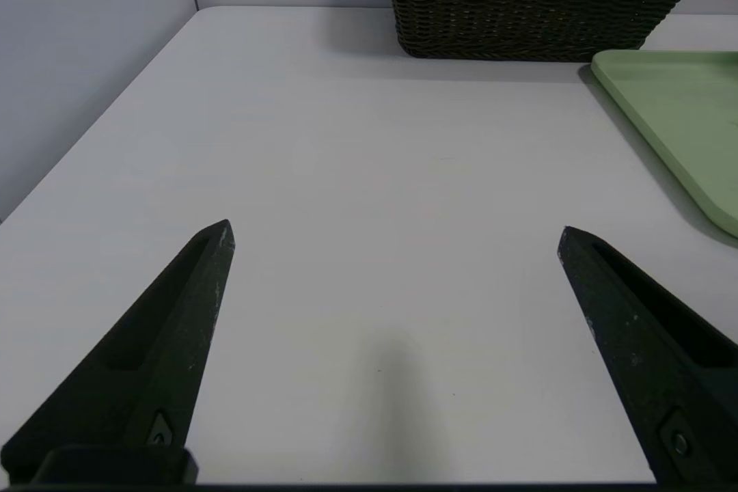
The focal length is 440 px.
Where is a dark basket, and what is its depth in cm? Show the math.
Location: (479, 29)
Edge pixels: (397, 30), (651, 30)
Span in the image = 651 - 397 = 254 px
True span ≈ 23.5 cm
Distance from the camera = focal length * true span / span in the image = 440 * 23.5 / 254 = 40.7 cm
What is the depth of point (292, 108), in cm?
36.3
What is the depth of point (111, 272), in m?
0.234
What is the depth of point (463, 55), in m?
0.433
